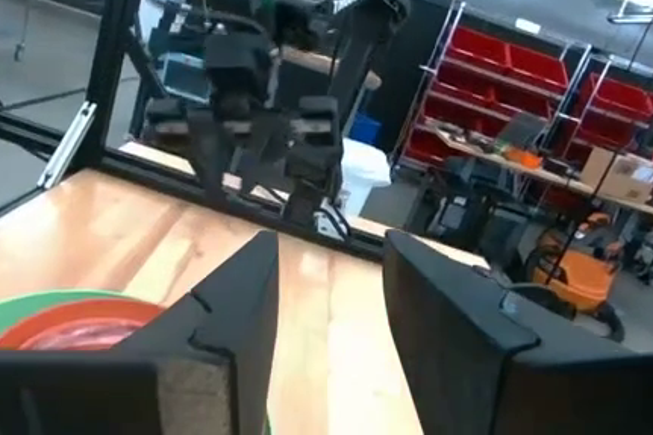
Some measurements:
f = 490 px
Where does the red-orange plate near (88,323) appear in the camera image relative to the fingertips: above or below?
below

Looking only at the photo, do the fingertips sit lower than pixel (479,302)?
no

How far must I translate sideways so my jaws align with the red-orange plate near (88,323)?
left 0.165 m

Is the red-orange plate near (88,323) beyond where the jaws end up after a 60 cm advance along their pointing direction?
no

